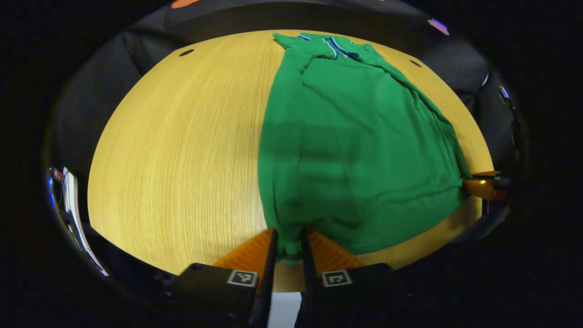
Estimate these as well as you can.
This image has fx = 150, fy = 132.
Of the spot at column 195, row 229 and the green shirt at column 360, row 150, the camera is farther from the green shirt at column 360, row 150.
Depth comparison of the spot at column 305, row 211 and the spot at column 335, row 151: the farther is the spot at column 335, row 151.
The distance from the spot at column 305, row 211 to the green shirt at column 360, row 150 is 4.0 inches.
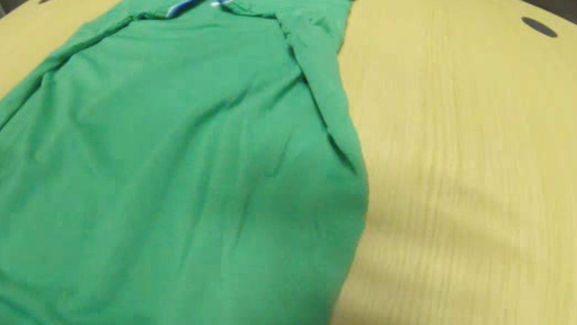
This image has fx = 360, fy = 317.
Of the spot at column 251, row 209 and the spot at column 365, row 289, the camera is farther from the spot at column 251, row 209.
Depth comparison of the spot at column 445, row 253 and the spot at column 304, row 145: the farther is the spot at column 304, row 145.
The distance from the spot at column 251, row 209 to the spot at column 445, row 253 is 3.9 inches.
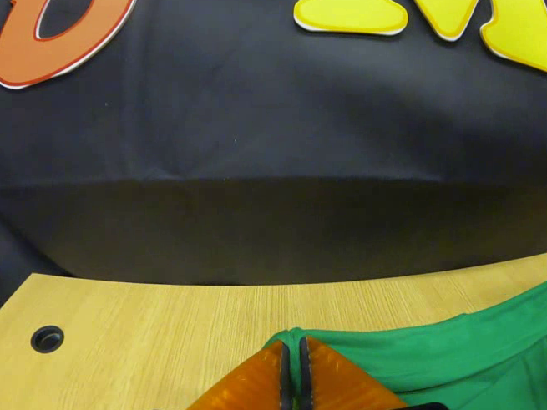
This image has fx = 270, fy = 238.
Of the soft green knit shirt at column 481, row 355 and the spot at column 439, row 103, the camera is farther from the spot at column 439, row 103.
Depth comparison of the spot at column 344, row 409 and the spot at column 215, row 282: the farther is the spot at column 215, row 282.
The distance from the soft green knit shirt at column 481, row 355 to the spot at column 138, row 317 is 15.5 inches.
